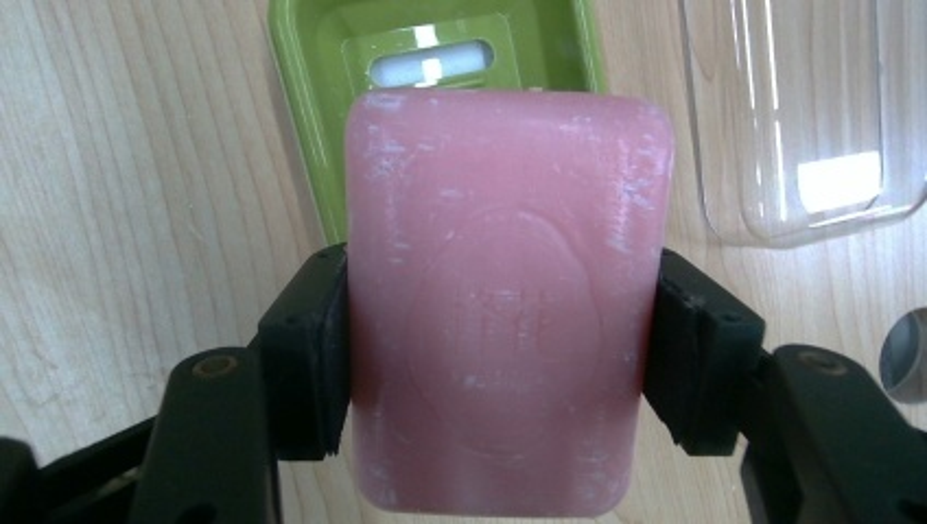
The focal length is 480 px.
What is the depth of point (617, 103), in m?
0.067
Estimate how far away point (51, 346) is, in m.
0.153
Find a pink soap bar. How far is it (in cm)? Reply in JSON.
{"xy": [510, 182], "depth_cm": 6.7}
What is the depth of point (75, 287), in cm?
15.3
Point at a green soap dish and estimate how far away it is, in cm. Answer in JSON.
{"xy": [355, 46], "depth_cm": 14.6}
